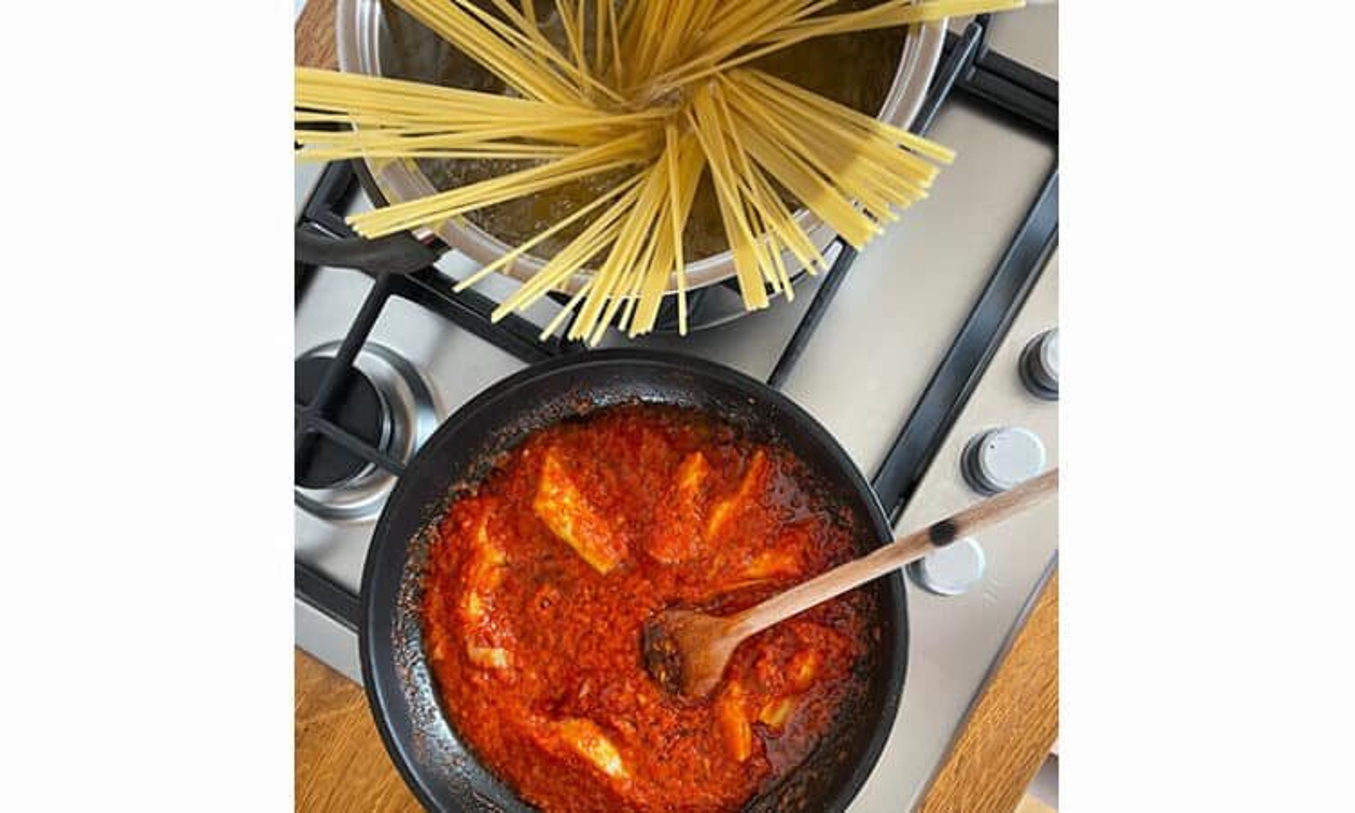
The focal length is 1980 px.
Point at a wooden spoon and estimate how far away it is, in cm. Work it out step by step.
Position in the image: (718, 638)
Edge pixels: (645, 667), (1057, 479)
Size in pixels = sqrt((1057 - 645)^2 + (667 - 479)^2) = 453 px
True size: about 22.3 cm
Distance from the camera = focal length * true size / size in pixels = 1980 * 22.3 / 453 = 97.5 cm
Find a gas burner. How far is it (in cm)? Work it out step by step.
Position in the image: (367, 418)
Edge pixels: (331, 519), (389, 349)
Size in pixels = sqrt((389 - 331)^2 + (519 - 349)^2) = 180 px
True size: about 9.8 cm
Distance from the camera = focal length * true size / size in pixels = 1980 * 9.8 / 180 = 107.8 cm
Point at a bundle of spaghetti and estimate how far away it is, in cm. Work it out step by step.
Position in the image: (443, 120)
Edge pixels: (299, 112), (663, 116)
Size in pixels = sqrt((663 - 299)^2 + (116 - 112)^2) = 364 px
True size: about 16.4 cm
Distance from the camera = focal length * true size / size in pixels = 1980 * 16.4 / 364 = 89.2 cm
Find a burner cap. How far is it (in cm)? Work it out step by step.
Position in the image: (344, 414)
Edge pixels: (331, 360), (333, 486)
Size in pixels = sqrt((333 - 331)^2 + (486 - 360)^2) = 126 px
True size: about 6.8 cm
Distance from the camera = focal length * true size / size in pixels = 1980 * 6.8 / 126 = 106.9 cm
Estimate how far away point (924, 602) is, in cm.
107.7
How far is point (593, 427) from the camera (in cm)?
103.4
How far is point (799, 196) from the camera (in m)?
0.883
